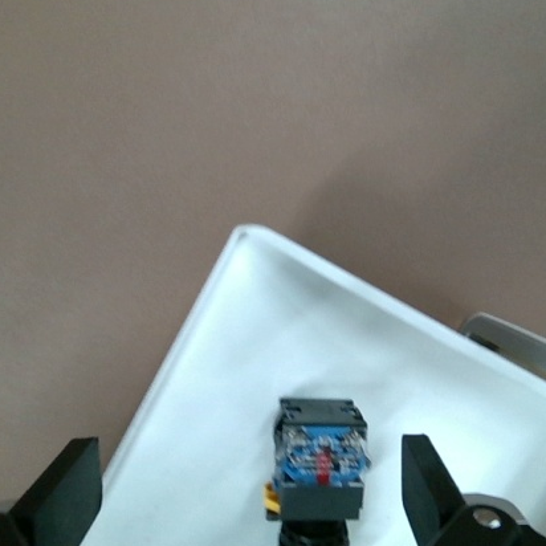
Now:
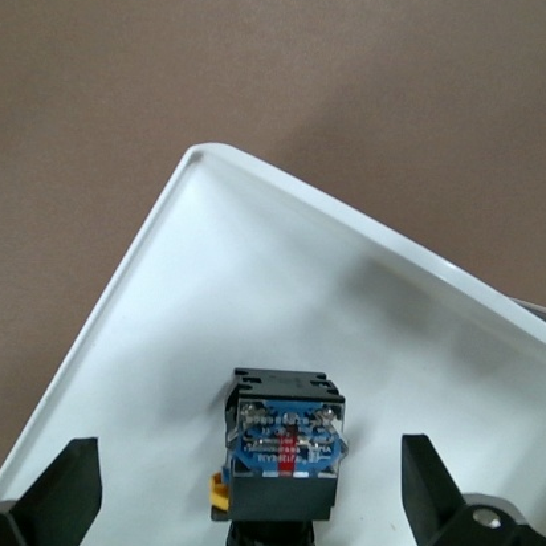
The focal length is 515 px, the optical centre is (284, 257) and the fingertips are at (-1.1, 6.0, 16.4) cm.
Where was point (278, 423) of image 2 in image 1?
[315, 444]
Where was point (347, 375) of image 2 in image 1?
[370, 402]
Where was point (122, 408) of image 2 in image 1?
[192, 434]
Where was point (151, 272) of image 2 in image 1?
[210, 331]
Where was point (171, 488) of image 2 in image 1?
[233, 495]
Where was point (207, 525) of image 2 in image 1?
[263, 524]
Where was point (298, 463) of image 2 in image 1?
[333, 475]
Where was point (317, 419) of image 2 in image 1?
[346, 440]
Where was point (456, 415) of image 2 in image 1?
[463, 432]
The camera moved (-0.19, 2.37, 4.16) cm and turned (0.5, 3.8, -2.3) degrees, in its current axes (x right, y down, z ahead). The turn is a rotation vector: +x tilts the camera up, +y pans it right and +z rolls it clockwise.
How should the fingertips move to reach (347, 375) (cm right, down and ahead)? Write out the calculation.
Same point in image 1: (370, 402)
Lens distortion: small
Corrected for the turn = (370, 402) rotated by (-0.5, -3.8, 2.3) degrees = (329, 408)
Parallax in y = 408 - 375 = 33 px
Pixels from centre = 408 - 257 = 151 px
Depth = (focal length * move down - pixels from centre * move ahead) / parallax = (515 * 2.37 - 151 * 4.16) / 33 = (1220.55 - 628.16) / 33 = 592.39 / 33 = 18.0 cm
Right of the camera = (x - centre x) * depth / focal length = (347 - 284) * 18.0 / 515 = 2.2 cm
Down from the camera = (y - centre y) * depth / focal length = (375 - 257) * 18.0 / 515 = 4.1 cm
From the fingertips = (right, down, depth) - fingertips = (2.2, 4.1, 18.0) - (-1.1, 6.0, 16.4) = (3.3, -1.9, 1.6) cm
If I closed now, would that point be between the fingertips? no
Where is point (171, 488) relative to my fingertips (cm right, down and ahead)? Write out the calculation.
Same point in image 1: (233, 495)
Lens distortion: small
Corrected for the turn = (233, 495) rotated by (-0.5, -3.8, 2.3) degrees = (188, 500)
Parallax in x = 188 - 171 = 17 px
Pixels from centre = 188 - 284 = -96 px
Depth = (focal length * move right - pixels from centre * move ahead) / parallax = (515 * (-0.19) - (-96) * 4.16) / 17 = (-97.85 - (-399.36)) / 17 = 301.51 / 17 = 17.7 cm
Right of the camera = (x - centre x) * depth / focal length = (171 - 284) * 17.7 / 515 = -3.9 cm
Down from the camera = (y - centre y) * depth / focal length = (488 - 257) * 17.7 / 515 = 7.9 cm
From the fingertips = (right, down, depth) - fingertips = (-3.9, 7.9, 17.7) - (-1.1, 6.0, 16.4) = (-2.8, 1.9, 1.3) cm
If I closed now, would that point be between the fingertips? no
